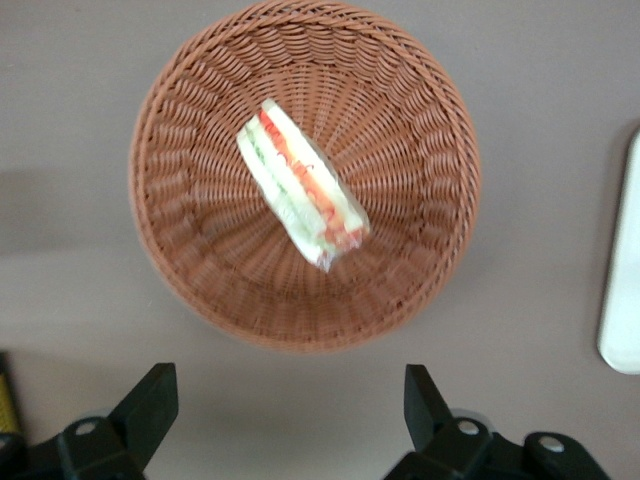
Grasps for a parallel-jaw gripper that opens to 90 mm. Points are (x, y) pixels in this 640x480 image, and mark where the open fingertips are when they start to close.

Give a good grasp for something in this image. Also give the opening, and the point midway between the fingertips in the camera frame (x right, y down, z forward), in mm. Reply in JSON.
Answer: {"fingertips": [[271, 239], [354, 170]], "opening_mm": 80, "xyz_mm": [-8, -29, 285]}

